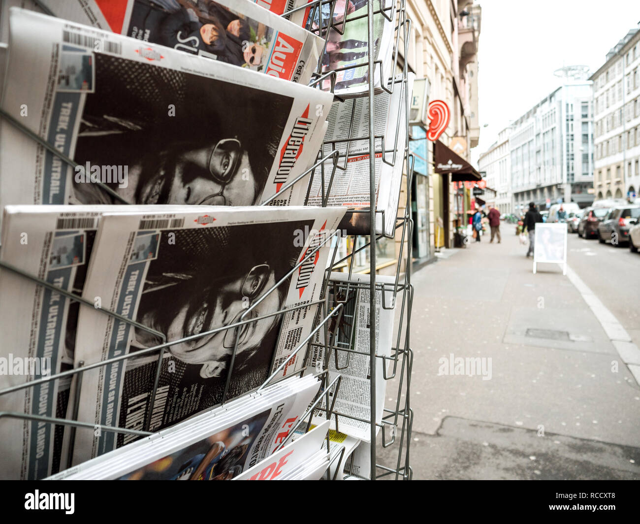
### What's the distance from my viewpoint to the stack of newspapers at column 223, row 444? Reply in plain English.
Depth: 654 mm.

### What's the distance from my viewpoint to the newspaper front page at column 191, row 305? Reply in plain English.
Depth: 619 mm.

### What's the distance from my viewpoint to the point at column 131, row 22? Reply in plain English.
Depth: 551 mm.

